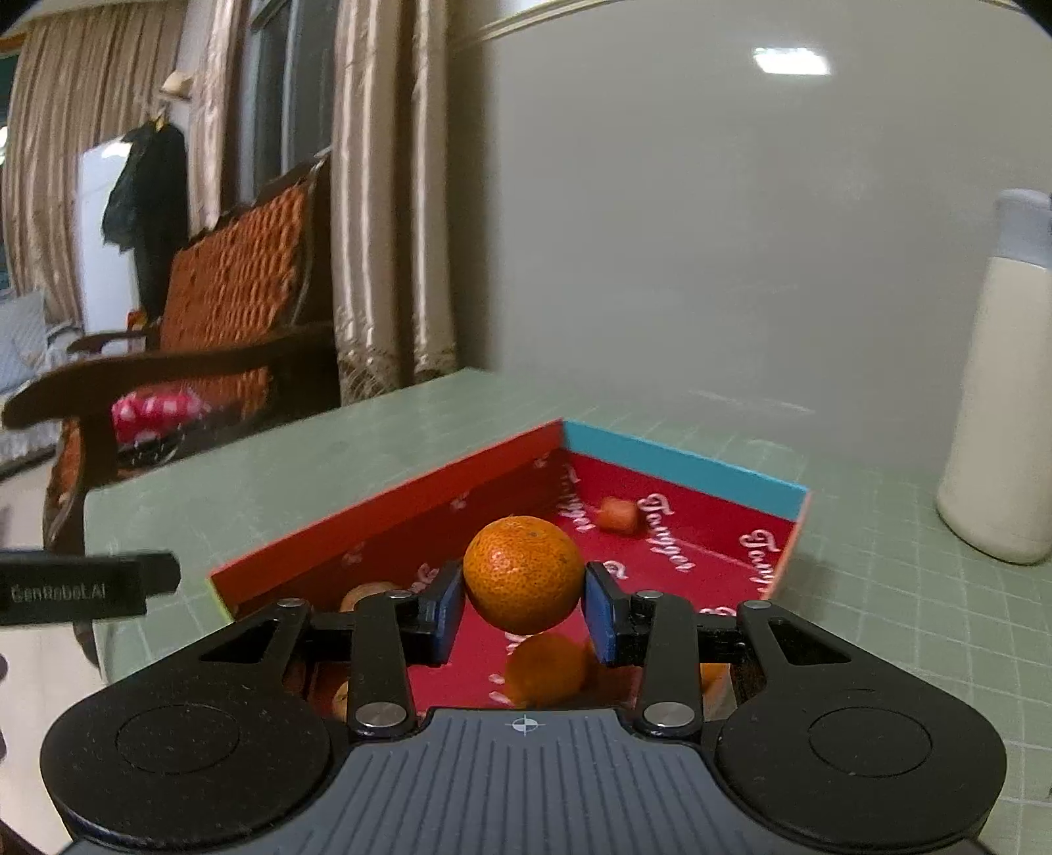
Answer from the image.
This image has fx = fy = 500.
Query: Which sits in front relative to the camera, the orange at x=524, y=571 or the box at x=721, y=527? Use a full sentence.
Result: Out of the orange at x=524, y=571 and the box at x=721, y=527, closest to the camera is the orange.
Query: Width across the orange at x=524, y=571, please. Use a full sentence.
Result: A grasp on the orange at x=524, y=571 requires a jaw opening of about 2.8 centimetres.
